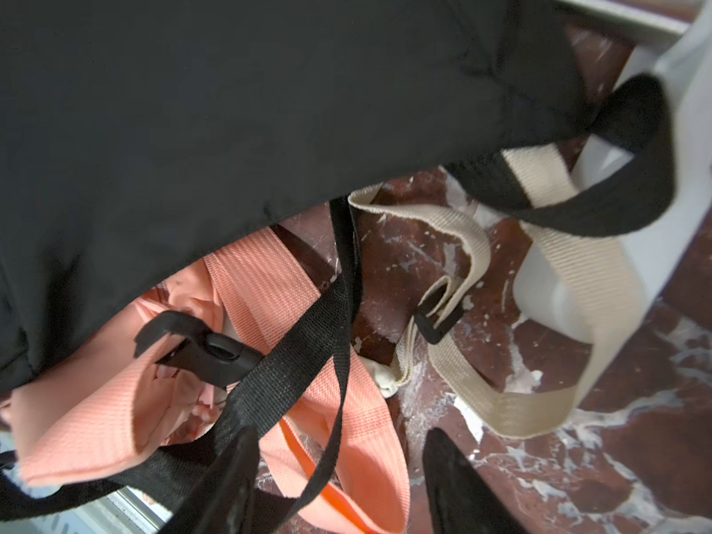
Prompt: Based on the image, should the gripper go right or left to line up with the beige strap at (590, 262)?
a. left b. right
Response: b.

Prompt: In the camera view, which horizontal direction from the black strap at (625, 123) is the gripper in?
a. left b. right
Response: a.

Prompt: For reaching the beige strap at (590, 262), does the black strap at (625, 123) go up or down in the picture?
a. down b. up
Response: a.

